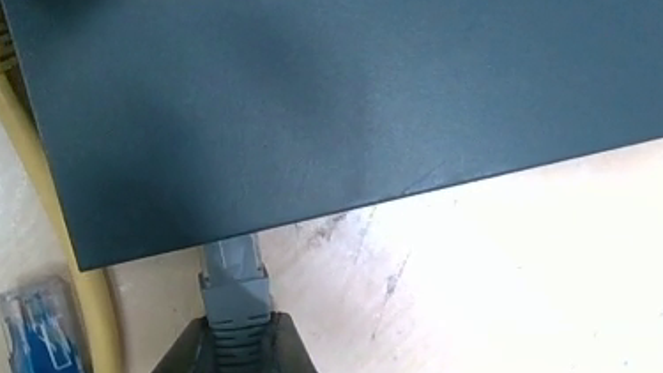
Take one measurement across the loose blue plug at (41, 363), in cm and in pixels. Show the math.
Physical size ≈ 1.4 cm
Edges: (10, 372), (81, 354)
Size in pixels = sqrt((81 - 10)^2 + (372 - 354)^2) = 73 px
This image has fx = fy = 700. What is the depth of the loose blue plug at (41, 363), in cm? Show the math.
Distance = focal length * physical size / size in pixels = 700 * 1.4 / 73 = 13.4 cm
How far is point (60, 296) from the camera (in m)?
0.14
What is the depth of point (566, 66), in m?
0.11
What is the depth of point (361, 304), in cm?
15.2
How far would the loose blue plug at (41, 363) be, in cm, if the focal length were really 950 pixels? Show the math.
Distance = focal length * physical size / size in pixels = 950 * 1.4 / 73 = 18.2 cm
